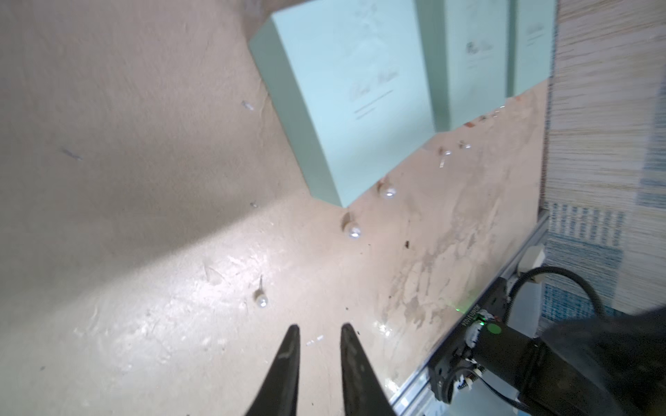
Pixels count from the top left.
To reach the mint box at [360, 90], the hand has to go right.
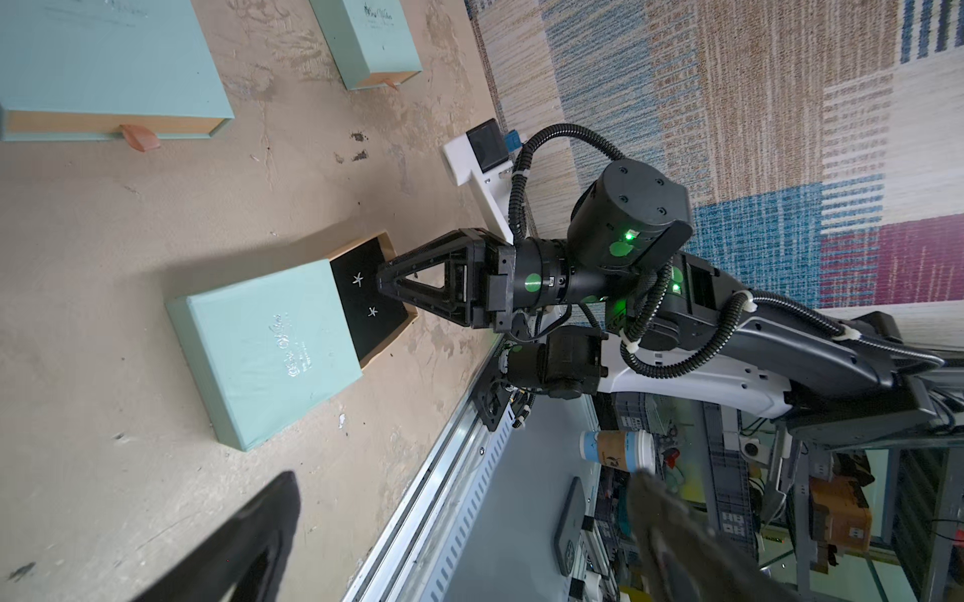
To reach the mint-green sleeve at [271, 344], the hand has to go left.
